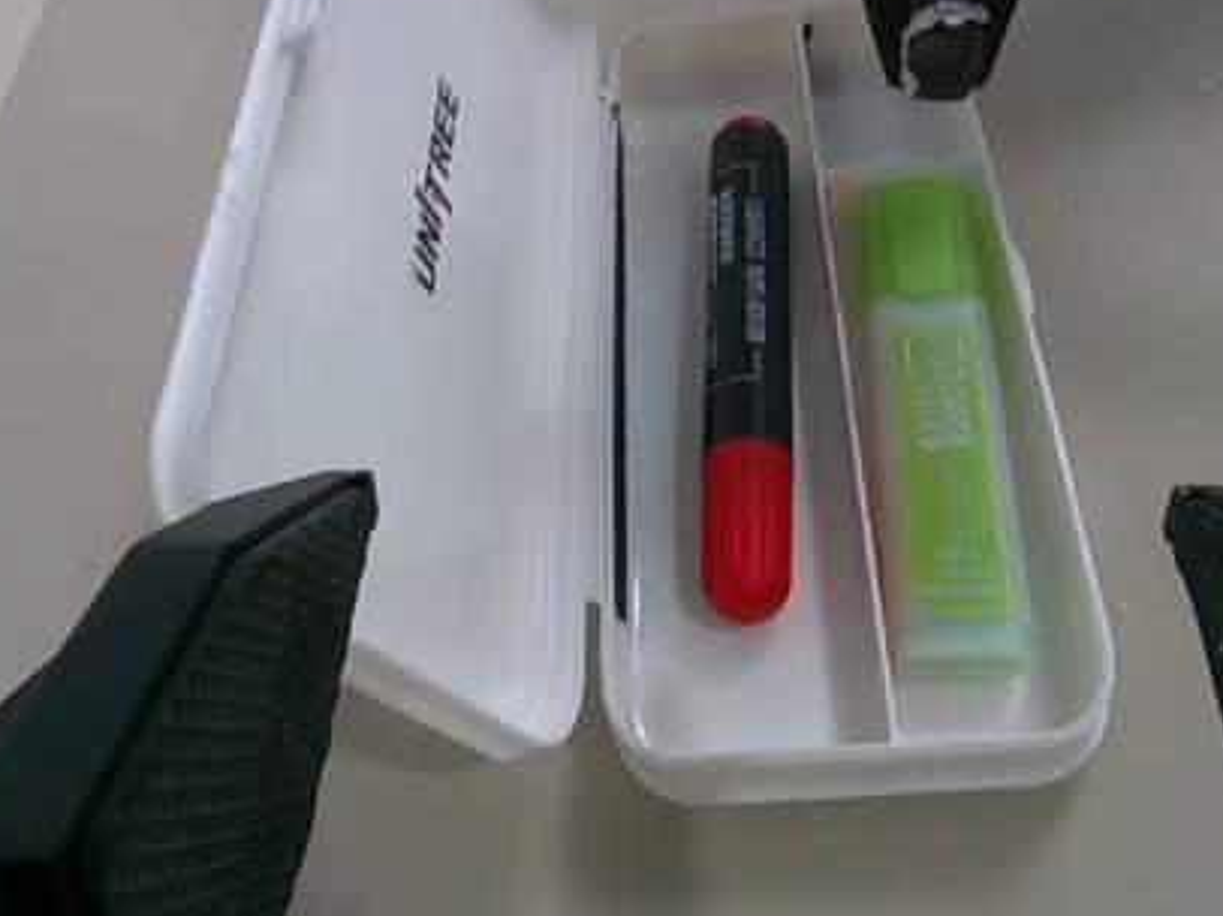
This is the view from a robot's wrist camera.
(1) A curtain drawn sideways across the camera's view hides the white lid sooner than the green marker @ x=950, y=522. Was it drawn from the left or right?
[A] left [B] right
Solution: A
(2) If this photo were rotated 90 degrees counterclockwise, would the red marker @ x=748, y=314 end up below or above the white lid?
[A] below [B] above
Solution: B
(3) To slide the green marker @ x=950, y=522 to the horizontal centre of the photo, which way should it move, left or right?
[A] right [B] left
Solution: B
